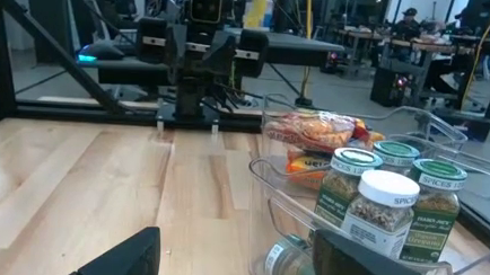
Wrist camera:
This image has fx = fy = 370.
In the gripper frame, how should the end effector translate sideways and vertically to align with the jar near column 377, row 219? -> right by 0.115 m, down by 0.067 m
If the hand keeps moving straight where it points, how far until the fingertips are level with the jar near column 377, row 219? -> 0.146 m
